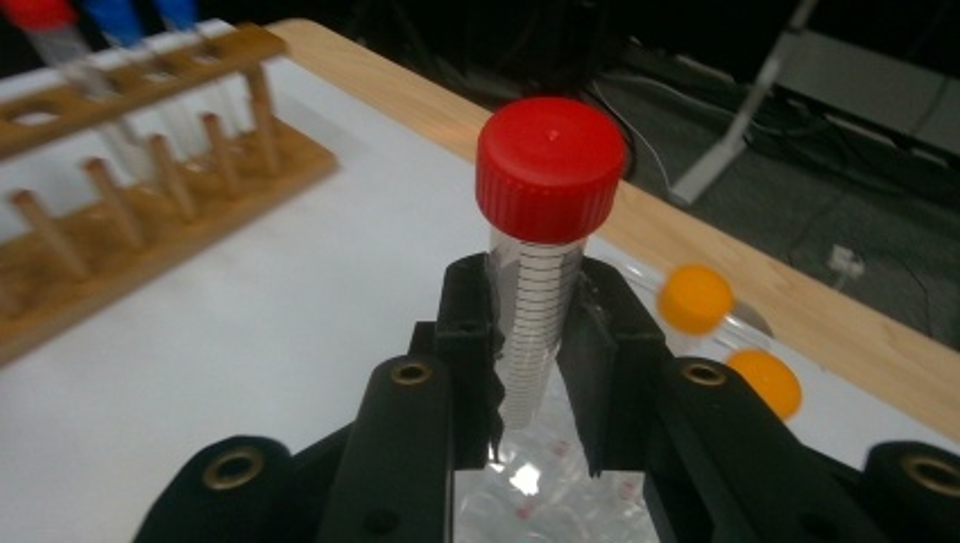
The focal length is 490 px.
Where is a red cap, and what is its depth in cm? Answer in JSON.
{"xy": [551, 152], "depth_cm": 5.9}
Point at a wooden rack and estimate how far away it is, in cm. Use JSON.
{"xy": [89, 254], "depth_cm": 26.8}
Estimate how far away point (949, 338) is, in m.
1.136
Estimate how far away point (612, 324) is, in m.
0.075
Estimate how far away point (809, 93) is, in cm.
136.3
